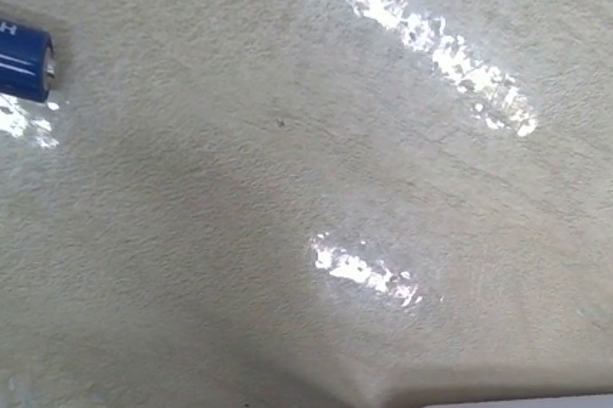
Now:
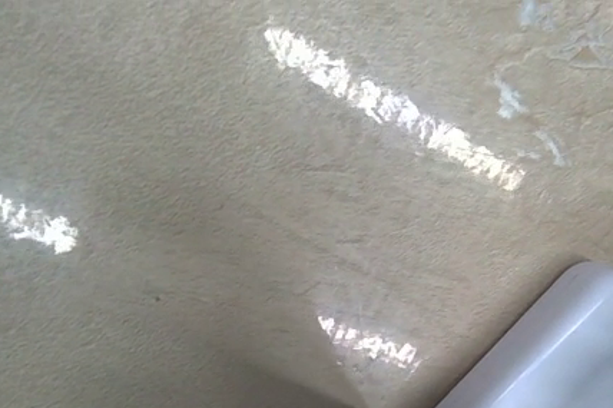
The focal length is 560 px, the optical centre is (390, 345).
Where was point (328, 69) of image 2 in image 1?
out of view
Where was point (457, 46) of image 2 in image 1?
out of view
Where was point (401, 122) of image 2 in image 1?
out of view
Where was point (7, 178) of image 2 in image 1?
out of view
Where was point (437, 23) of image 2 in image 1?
out of view
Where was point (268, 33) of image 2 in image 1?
out of view
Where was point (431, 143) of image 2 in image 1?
out of view
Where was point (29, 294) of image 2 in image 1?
[139, 96]
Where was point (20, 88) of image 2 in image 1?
out of view
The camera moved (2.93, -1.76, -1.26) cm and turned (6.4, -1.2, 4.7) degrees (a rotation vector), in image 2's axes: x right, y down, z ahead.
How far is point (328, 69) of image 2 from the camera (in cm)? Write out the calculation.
In image 1: out of view, so can't triangulate
Depth ≈ 11.1 cm
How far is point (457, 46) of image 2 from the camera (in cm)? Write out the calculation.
In image 1: out of view, so can't triangulate
Depth ≈ 11.7 cm
